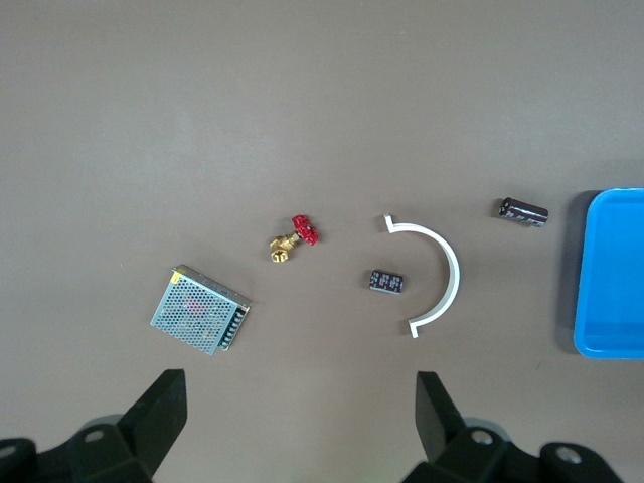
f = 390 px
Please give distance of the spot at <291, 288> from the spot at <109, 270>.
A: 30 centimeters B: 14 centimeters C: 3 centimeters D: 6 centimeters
A
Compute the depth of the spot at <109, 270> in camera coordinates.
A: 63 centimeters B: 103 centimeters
A
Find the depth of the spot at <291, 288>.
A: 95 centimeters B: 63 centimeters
B
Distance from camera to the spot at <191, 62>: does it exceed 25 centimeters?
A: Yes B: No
A
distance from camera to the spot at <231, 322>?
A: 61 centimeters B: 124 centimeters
A
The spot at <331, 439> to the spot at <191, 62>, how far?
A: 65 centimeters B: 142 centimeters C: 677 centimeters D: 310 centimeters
A
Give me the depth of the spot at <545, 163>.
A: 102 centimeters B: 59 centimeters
B
